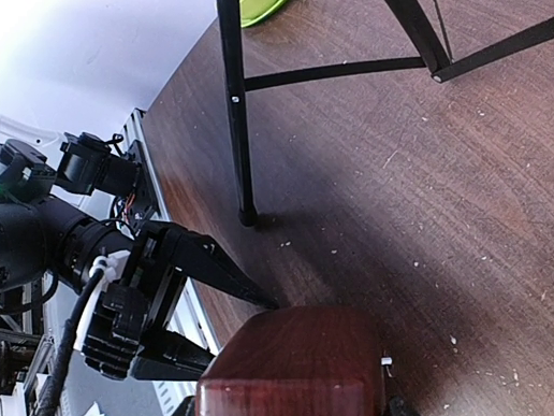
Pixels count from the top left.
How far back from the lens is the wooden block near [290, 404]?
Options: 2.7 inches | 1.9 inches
2.7 inches
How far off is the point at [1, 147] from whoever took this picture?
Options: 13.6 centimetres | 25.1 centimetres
25.1 centimetres
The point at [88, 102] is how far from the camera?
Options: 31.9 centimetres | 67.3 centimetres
67.3 centimetres
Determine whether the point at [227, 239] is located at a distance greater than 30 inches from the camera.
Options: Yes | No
No
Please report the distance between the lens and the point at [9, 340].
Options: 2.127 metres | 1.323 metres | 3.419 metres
2.127 metres
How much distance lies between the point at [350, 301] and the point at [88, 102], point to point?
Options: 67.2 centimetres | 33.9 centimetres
67.2 centimetres
